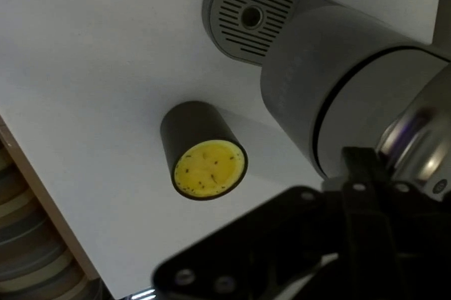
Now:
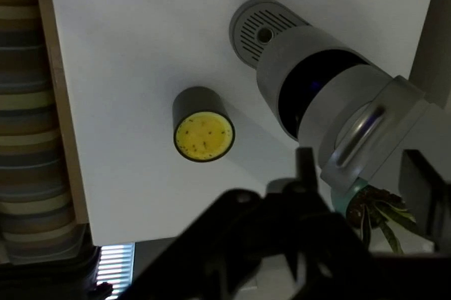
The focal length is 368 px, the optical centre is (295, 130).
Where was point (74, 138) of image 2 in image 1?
[52, 200]
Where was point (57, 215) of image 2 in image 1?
[64, 277]
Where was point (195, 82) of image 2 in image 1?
[179, 97]
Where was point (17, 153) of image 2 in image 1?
out of view
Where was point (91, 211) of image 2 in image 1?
[101, 268]
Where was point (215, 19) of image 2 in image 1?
[183, 12]
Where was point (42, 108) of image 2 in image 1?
[4, 171]
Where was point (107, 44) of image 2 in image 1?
[51, 81]
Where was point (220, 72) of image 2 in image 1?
[207, 77]
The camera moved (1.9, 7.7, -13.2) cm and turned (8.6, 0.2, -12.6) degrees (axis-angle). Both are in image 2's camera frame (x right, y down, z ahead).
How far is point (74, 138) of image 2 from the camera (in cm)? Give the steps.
Match in image 1: (52, 200)
Lens distortion: small
With the camera's turn undone = (52, 200) rotated by (-8.6, -0.2, 12.6) degrees = (27, 201)
Shift in y = 201 - 138 = 63 px
Pixels from centre = 201 - 130 = 71 px
Depth = (focal length * move down - pixels from centre * move ahead) / shift = (368 * 7.7 - 71 * (-13.2)) / 63 = (2833.6 - (-937.2)) / 63 = 3770.8 / 63 = 59.9 cm
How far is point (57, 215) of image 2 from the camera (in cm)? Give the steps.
Match in image 1: (64, 277)
Lens distortion: small
With the camera's turn undone = (64, 277) rotated by (-8.6, -0.2, 12.6) degrees = (13, 286)
Shift in y = 286 - 215 = 71 px
Pixels from centre = 286 - 130 = 156 px
Depth = (focal length * move down - pixels from centre * move ahead) / shift = (368 * 7.7 - 156 * (-13.2)) / 71 = (2833.6 - (-2059.2)) / 71 = 4892.8 / 71 = 68.9 cm
